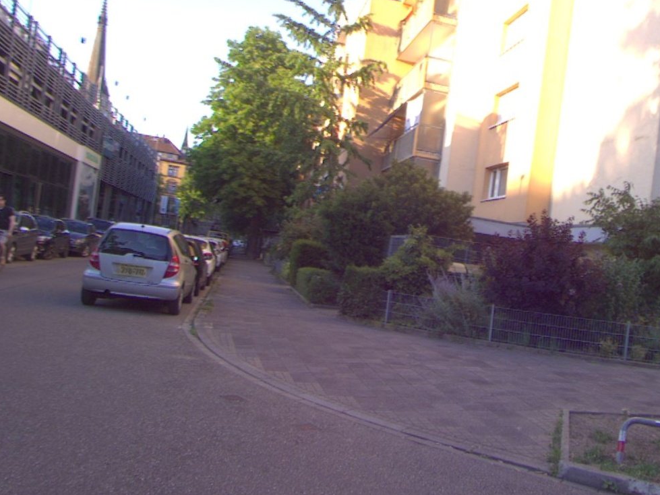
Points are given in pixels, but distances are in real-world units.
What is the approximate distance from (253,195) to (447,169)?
77.5 ft

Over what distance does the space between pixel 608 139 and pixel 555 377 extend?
1100 centimetres

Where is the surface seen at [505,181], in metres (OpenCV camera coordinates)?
(7.29, -2.63, 26.86)

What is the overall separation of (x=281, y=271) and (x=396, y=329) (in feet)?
53.1

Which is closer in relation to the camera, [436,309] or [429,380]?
[429,380]

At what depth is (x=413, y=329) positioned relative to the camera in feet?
44.5

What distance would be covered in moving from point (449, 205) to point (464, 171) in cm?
849

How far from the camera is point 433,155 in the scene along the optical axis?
27539 millimetres

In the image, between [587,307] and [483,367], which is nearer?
[483,367]

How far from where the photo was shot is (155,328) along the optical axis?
11210 millimetres

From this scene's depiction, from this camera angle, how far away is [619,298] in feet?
41.7

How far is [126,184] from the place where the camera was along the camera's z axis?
6128 cm

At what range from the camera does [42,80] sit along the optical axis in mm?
37305

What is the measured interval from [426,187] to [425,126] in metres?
9.52

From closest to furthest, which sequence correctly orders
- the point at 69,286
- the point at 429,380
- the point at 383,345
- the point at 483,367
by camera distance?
the point at 429,380 < the point at 483,367 < the point at 383,345 < the point at 69,286

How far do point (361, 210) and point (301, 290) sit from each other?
3.86m

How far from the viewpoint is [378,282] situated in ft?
48.0

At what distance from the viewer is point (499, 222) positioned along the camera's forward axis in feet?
76.4

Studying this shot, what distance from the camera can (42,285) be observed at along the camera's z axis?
15580mm

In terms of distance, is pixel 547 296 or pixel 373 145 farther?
pixel 373 145

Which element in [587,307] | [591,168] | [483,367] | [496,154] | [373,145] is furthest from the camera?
[373,145]

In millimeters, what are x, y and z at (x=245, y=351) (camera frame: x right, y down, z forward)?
(-1227, 1486, 10122)

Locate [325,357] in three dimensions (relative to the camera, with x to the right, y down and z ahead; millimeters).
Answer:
(-49, 1568, 9895)
